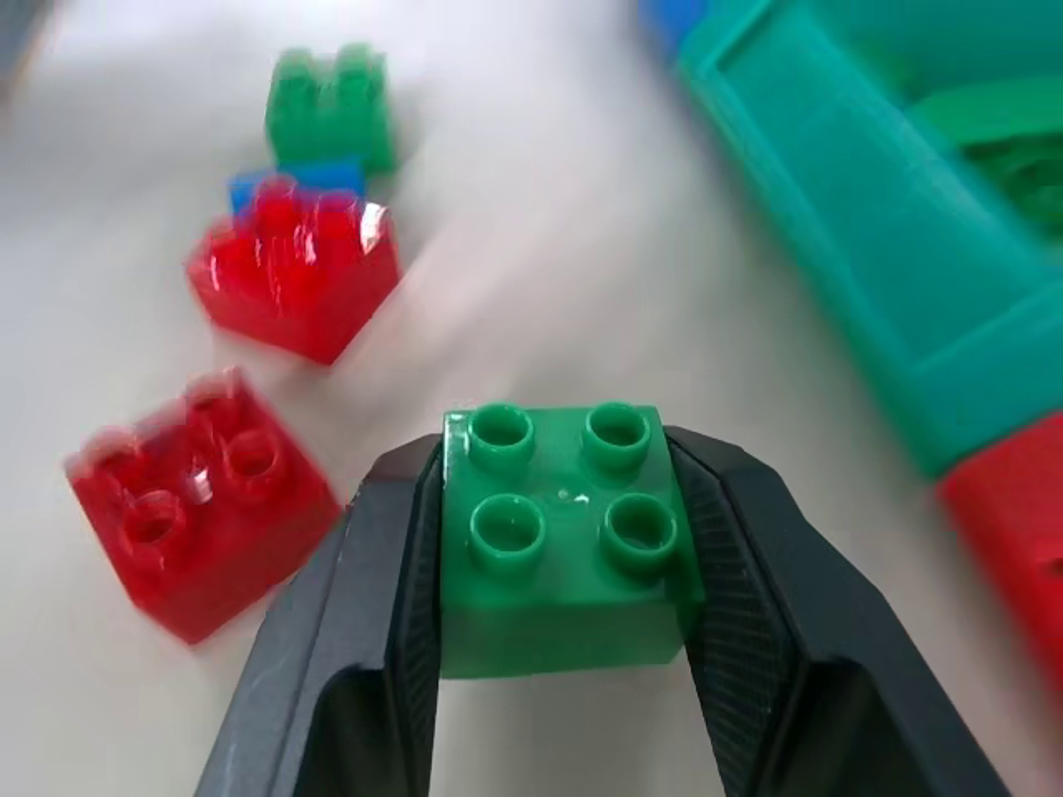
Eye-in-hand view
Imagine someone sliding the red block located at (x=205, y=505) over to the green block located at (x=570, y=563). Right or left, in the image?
Right.

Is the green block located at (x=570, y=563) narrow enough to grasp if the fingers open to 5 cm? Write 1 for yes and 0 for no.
1

